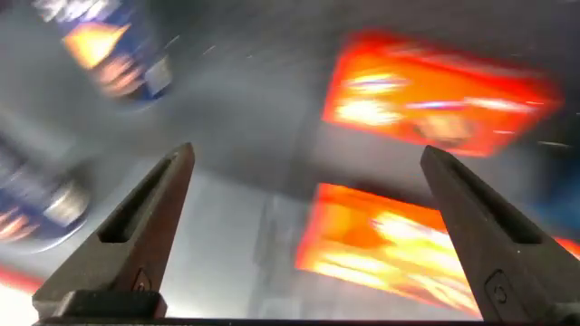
> Figure out whether point (136, 223) or point (117, 145) is nearer the camera. Reply in plain English.
Should be point (136, 223).
> Figure out whether point (34, 23) or point (566, 186) is nearer the camera. Reply in plain English.
Should be point (566, 186).
> Figure out whether point (15, 95) or point (200, 237) is nearer the camera. Reply in plain English.
Should be point (200, 237).
